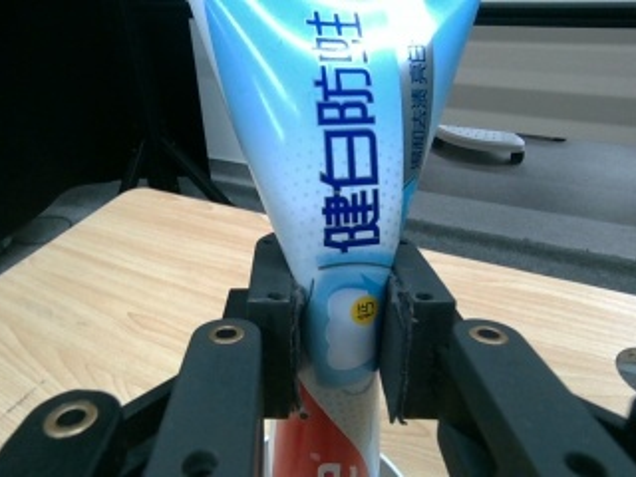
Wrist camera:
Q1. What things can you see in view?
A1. A toothpaste tube, black gripper jaws, a wooden table and a grey floor.

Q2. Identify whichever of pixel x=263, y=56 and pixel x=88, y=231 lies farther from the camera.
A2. pixel x=88, y=231

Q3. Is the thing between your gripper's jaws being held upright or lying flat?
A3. It is being held upright.

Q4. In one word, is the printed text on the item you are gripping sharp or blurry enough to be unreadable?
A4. Sharp

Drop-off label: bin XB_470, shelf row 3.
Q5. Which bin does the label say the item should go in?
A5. Bin XB_470

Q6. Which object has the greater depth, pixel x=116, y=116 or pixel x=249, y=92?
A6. pixel x=116, y=116

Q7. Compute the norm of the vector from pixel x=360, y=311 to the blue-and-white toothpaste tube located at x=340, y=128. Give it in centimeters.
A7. 3.5

